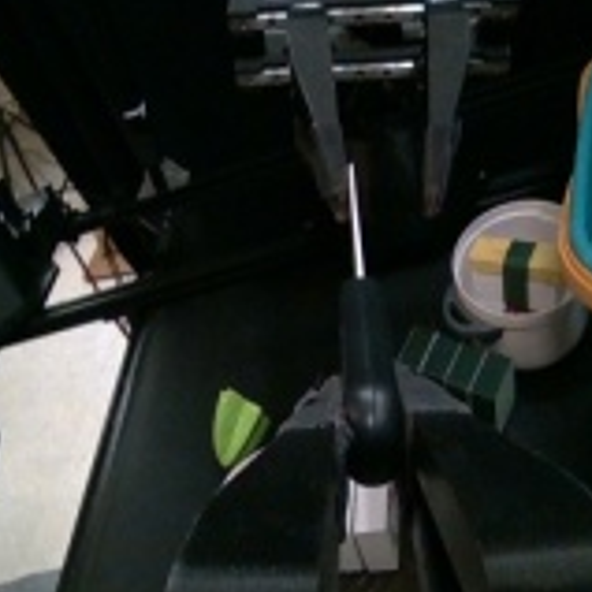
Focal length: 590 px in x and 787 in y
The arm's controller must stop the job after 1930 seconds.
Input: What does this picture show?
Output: A robot gripper holds a dark-handled tool with a thin metal shaft above a black table, with a pale cup, some blocks and a second gripper nearby.
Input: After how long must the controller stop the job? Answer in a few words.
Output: 1930 seconds
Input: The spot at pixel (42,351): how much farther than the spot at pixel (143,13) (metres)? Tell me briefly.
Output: 1.537 m farther.
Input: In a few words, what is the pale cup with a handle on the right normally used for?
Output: Holding drinks
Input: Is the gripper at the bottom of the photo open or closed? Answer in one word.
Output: Closed
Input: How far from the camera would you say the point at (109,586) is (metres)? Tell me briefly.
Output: Roughly 0.487 m from the viewpoint.
